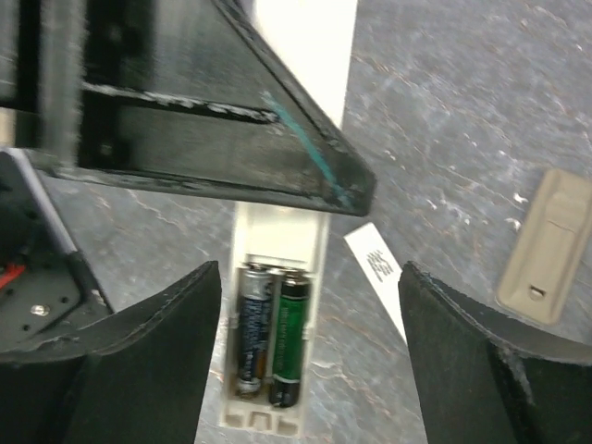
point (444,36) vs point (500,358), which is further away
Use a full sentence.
In this photo, of point (444,36) and point (500,358), the more distant one is point (444,36).
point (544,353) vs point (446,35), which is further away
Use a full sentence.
In this photo, of point (544,353) and point (446,35), the more distant one is point (446,35).
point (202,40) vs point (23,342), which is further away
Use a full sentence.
In this photo, of point (202,40) and point (23,342), the more distant one is point (23,342).
